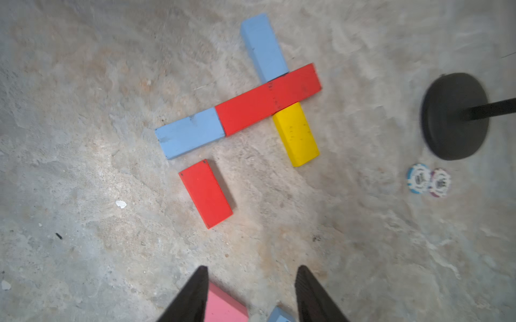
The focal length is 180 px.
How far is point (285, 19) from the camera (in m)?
0.21
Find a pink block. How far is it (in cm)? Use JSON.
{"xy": [224, 310], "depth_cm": 18.6}
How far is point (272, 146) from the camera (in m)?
0.21
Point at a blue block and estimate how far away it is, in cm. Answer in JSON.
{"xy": [257, 31], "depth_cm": 18.8}
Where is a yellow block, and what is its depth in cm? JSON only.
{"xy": [289, 119], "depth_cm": 19.8}
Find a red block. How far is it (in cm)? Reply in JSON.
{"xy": [197, 177], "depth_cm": 17.7}
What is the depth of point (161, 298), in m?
0.18
